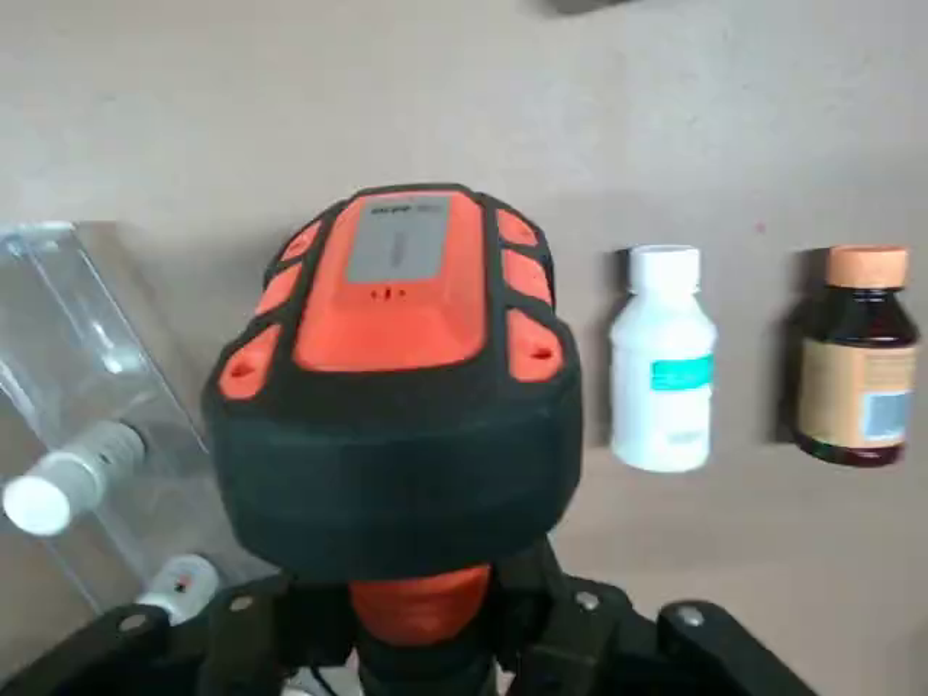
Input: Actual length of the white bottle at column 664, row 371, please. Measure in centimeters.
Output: 10.0
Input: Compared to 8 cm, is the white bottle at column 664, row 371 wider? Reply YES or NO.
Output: NO
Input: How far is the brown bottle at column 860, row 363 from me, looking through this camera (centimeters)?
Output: 24.5
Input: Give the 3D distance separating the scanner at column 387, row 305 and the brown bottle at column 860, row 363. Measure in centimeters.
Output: 24.1
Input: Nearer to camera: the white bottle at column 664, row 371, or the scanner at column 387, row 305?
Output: scanner
